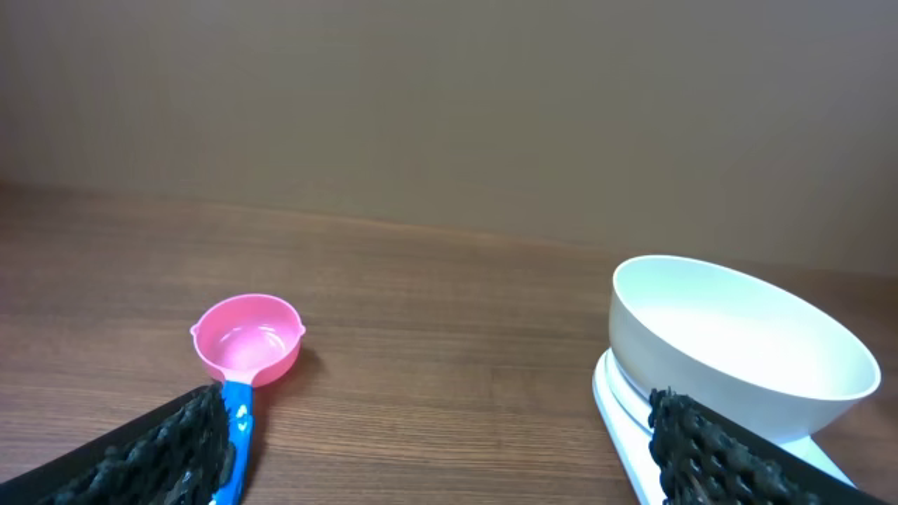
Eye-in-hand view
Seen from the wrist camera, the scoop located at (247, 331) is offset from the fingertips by 162 mm to the left.
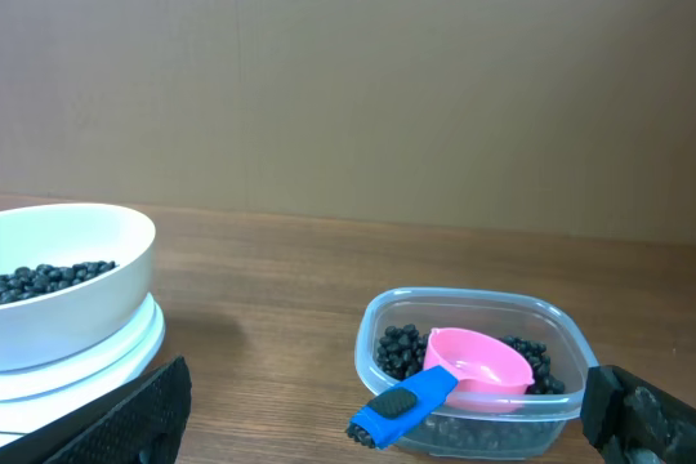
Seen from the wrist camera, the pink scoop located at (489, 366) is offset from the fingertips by 70 mm to the right.
